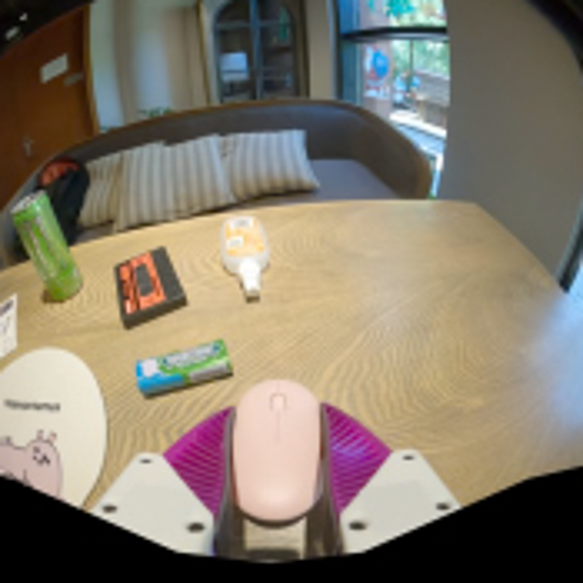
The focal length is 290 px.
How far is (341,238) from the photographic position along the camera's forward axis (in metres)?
0.400

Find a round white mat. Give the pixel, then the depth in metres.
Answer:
[41, 431], 0.171 metres

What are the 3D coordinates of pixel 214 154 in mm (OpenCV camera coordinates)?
(-295, -545, 1039)

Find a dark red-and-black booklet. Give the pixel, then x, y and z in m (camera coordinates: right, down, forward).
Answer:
(148,284), at (-0.164, -0.009, 0.307)

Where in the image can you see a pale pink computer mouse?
(274,451)

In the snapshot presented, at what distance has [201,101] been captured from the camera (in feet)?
7.063

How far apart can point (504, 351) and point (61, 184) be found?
5.154ft

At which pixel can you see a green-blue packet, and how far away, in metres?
(184,364), 0.222 metres

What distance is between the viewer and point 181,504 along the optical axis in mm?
65

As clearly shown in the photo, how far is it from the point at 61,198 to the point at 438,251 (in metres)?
1.345

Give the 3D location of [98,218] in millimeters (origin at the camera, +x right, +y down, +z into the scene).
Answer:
(-779, -307, 970)

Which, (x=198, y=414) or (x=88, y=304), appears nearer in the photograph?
(x=198, y=414)

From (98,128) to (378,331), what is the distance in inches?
115.35

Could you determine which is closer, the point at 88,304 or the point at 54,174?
the point at 88,304

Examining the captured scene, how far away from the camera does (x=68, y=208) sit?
895mm

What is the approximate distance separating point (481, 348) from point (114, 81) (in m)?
3.061

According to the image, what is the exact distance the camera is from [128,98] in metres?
1.859

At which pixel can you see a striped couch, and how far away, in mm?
(214, 171), 986 mm

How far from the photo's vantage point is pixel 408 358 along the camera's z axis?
0.825ft

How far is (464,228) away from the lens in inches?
17.32

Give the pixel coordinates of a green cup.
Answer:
(48, 244)

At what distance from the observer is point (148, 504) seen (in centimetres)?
6.2

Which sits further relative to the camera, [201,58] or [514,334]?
[201,58]
